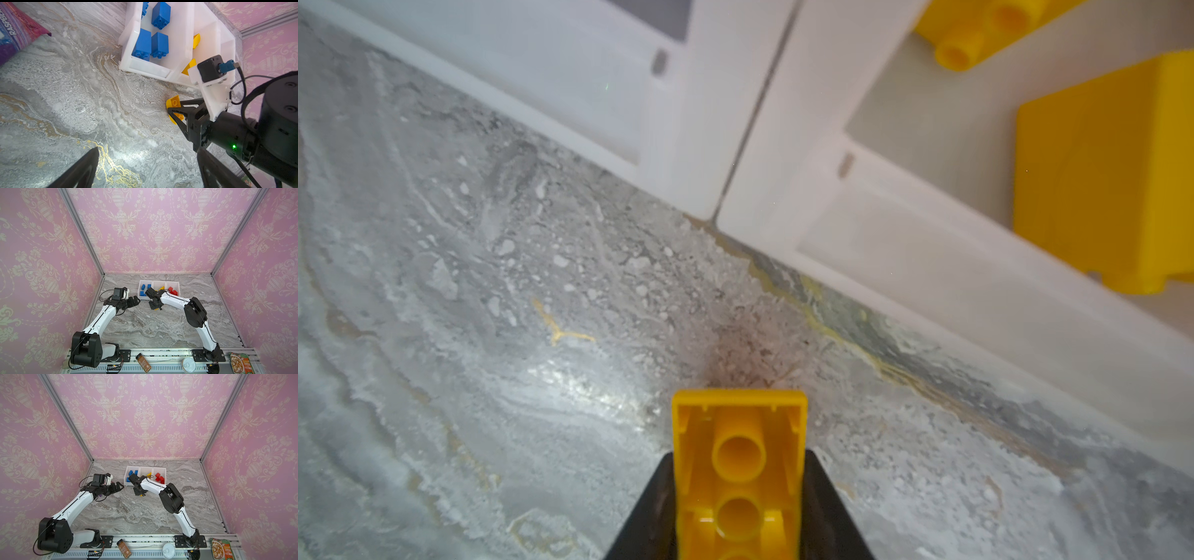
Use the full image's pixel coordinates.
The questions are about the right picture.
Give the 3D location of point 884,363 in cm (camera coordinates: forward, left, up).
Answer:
(10.7, -4.3, -2.4)

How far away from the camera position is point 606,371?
103mm

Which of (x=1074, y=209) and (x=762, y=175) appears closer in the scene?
(x=762, y=175)

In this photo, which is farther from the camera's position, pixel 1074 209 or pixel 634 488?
pixel 634 488

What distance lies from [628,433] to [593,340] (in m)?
0.030

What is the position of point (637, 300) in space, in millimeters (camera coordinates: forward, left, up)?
(99, 33, -6)

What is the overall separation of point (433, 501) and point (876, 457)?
147 millimetres

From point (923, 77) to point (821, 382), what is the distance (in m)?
0.084

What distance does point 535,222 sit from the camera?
0.308 feet

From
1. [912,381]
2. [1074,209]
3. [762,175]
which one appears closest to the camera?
[762,175]

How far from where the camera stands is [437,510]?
108 mm

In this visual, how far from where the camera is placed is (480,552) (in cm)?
11.1

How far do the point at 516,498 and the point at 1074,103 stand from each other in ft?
0.607

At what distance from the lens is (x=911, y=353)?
107 millimetres

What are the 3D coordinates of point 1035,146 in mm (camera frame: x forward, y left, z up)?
(88, -74, 32)

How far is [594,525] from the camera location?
0.112 meters

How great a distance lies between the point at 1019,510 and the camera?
0.119 meters

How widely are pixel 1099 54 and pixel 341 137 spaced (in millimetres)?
203

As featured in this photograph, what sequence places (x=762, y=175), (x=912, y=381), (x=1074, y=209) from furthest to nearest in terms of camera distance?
1. (x=912, y=381)
2. (x=1074, y=209)
3. (x=762, y=175)

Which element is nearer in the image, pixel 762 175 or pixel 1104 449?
pixel 762 175

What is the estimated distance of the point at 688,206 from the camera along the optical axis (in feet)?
0.214

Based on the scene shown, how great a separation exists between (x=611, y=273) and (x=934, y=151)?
0.096 meters

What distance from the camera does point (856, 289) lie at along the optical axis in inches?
2.66
